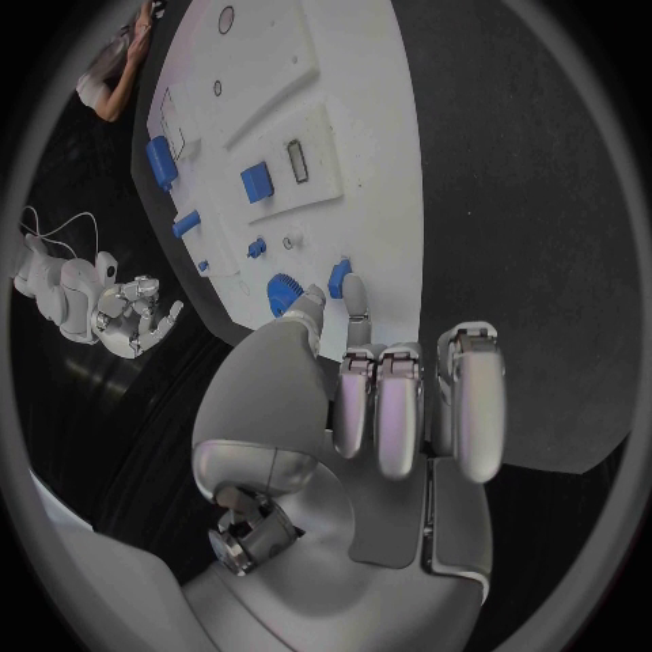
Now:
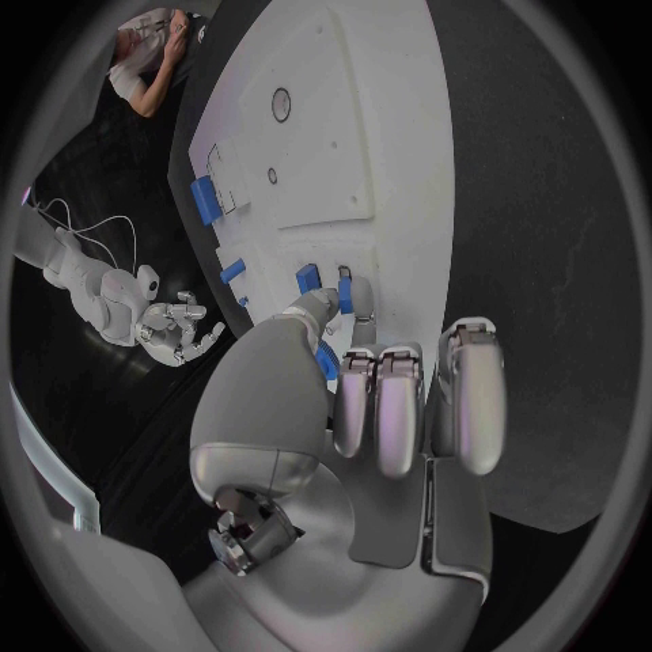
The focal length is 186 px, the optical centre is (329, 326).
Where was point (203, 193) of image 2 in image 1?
[157, 152]
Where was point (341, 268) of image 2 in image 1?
[290, 146]
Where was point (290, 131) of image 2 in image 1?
[233, 35]
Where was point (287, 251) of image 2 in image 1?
[235, 166]
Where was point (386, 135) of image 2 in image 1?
out of view
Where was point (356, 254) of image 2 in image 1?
[304, 119]
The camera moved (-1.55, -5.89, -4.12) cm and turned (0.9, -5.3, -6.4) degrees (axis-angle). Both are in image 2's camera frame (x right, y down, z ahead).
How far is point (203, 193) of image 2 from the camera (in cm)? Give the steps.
Match in image 1: (157, 152)
Lens distortion: too large to triangulate
Depth ≈ 21.2 cm
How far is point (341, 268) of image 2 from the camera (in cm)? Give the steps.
Match in image 1: (290, 146)
Lens distortion: too large to triangulate
Depth ≈ 14.4 cm
